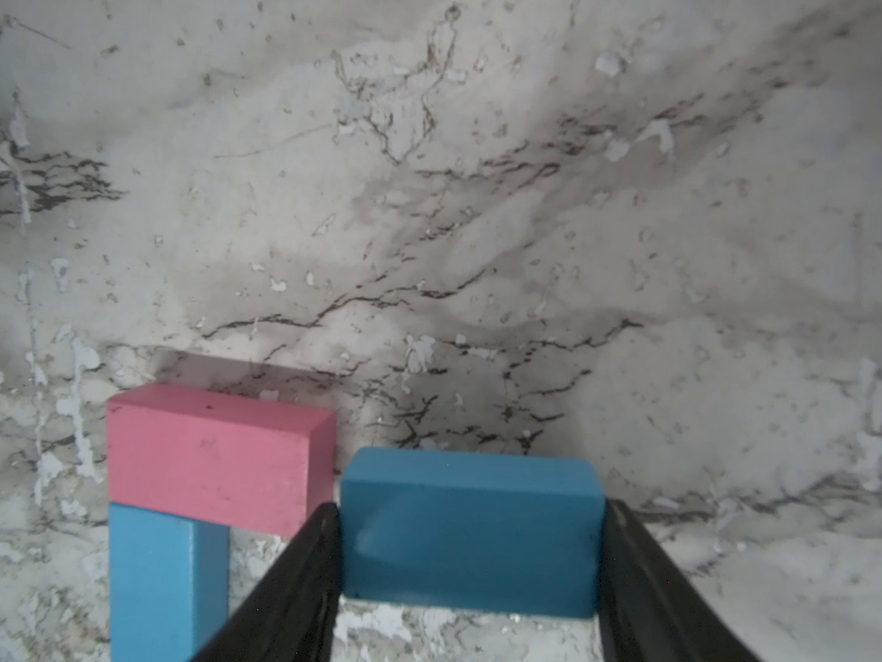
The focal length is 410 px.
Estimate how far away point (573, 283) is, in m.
0.104
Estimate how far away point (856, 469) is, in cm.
10.0
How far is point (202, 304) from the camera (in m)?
0.120
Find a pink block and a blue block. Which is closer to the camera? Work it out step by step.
Pink block: at (210, 457), depth ≈ 10.8 cm
Blue block: at (467, 530), depth ≈ 8.7 cm
Depths: 8.7 < 10.8
Closer to the camera: blue block
